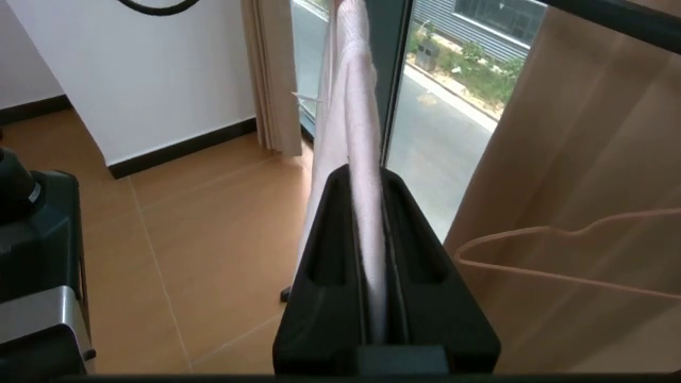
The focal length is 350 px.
<question>Compared with pixel (505, 209), is pixel (189, 47) closer to the camera? (Y/N)</question>
<answer>N</answer>
<question>nearer the camera? pixel (102, 129) or pixel (475, 38)</question>
<answer>Pixel (475, 38)</answer>
<question>Which is at less depth: pixel (505, 181) or pixel (248, 219)?</question>
<answer>Pixel (505, 181)</answer>
<question>Pixel (505, 181) to pixel (505, 209), how far, in cm? Round it. Don't use digits.</question>
<answer>Eight centimetres</answer>
<question>How far does the camera sit from pixel (227, 254), in cm? Round it. Don't use digits.</question>
<answer>One hundred forty-five centimetres</answer>
